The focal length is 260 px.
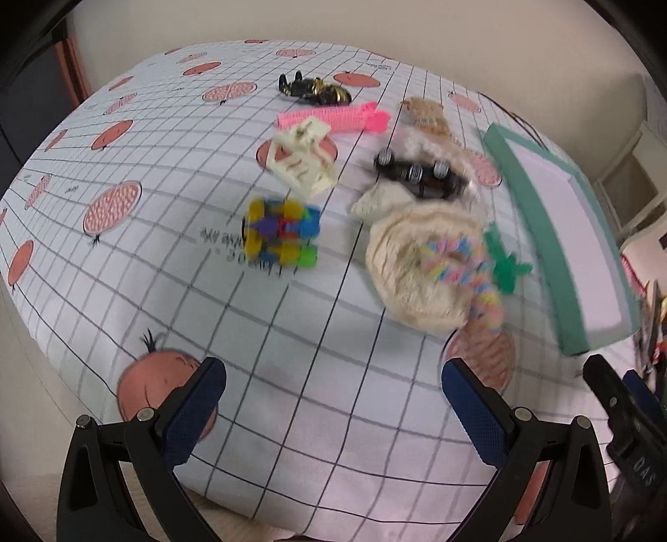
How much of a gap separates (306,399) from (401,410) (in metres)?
0.053

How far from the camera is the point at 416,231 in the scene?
13.0 centimetres

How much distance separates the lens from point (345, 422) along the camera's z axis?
0.122 meters

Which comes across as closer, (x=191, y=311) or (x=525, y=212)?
(x=191, y=311)

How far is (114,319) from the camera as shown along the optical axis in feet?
0.409

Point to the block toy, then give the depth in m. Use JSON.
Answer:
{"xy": [282, 238], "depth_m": 0.126}

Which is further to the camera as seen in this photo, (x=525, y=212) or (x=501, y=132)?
(x=501, y=132)

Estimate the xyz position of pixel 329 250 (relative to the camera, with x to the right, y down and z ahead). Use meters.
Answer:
(-0.002, -0.023, 0.161)

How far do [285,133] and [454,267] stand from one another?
0.431ft

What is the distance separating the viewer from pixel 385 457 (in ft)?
0.379

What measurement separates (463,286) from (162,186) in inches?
9.29

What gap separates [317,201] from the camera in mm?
176

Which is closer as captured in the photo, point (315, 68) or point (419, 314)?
point (419, 314)

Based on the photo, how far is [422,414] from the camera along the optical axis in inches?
5.00

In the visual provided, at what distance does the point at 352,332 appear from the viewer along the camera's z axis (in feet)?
0.466

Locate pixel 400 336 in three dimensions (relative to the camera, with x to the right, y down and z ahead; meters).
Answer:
(0.040, 0.029, 0.144)

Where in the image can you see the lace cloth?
(413, 267)

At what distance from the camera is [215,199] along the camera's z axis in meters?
0.168

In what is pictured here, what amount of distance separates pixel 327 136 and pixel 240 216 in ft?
0.384
